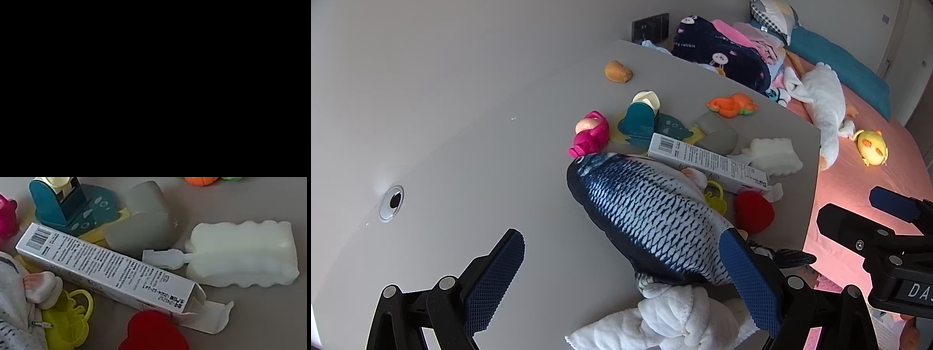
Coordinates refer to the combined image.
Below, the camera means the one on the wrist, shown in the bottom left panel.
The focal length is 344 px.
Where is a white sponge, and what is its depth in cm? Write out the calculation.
Pixel: (245, 252)
Edges: (143, 257), (296, 253)
Size in pixels = √((296 − 143)² + (257 − 253)²) = 153 px
Real size ≈ 11.5 cm
Distance from the camera = focal length × real size / size in pixels = 344 × 11.5 / 153 = 25.9 cm
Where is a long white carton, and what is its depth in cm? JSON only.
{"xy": [108, 266], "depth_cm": 24.1}
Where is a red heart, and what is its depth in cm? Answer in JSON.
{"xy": [154, 345], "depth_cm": 21.9}
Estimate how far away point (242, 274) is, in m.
0.242
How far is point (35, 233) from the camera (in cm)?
25.8
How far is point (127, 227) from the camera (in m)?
0.268
